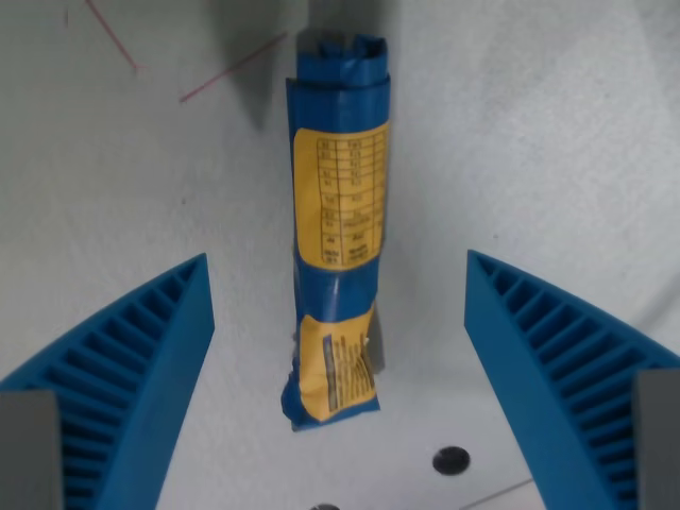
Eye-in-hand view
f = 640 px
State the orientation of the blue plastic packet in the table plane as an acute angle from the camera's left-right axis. 90°
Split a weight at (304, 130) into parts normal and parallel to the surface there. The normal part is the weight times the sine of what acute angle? 43°
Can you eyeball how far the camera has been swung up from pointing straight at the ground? 26°
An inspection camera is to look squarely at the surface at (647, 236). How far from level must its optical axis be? 90°
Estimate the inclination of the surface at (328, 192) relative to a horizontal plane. 24°
